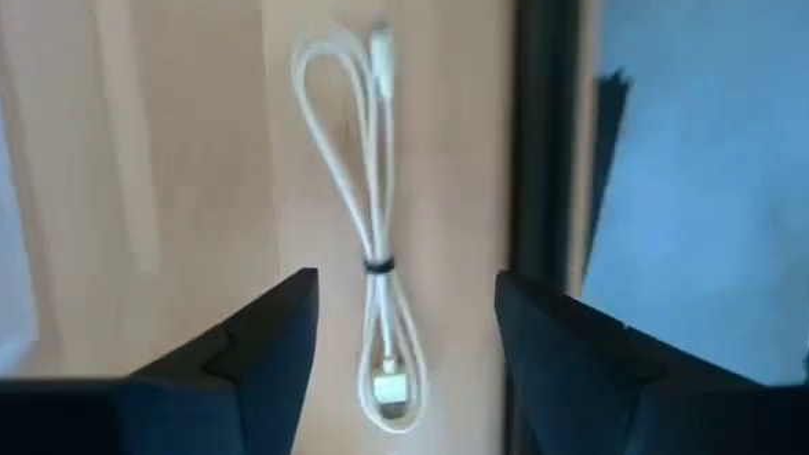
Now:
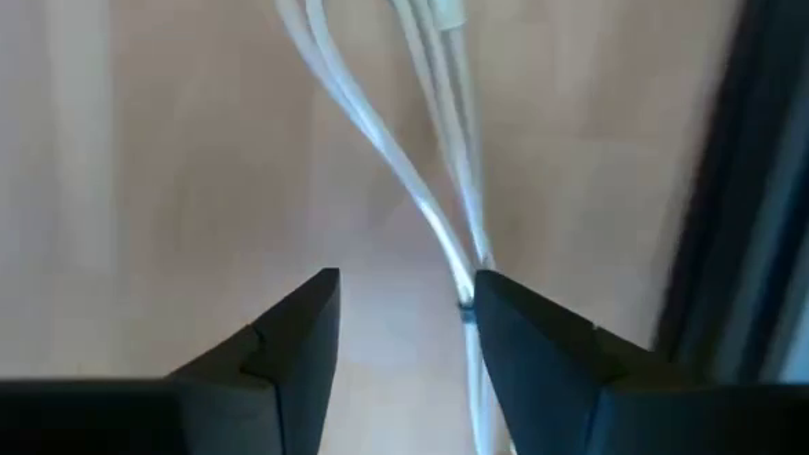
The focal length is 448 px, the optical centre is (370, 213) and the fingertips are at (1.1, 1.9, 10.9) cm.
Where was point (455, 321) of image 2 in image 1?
[360, 272]
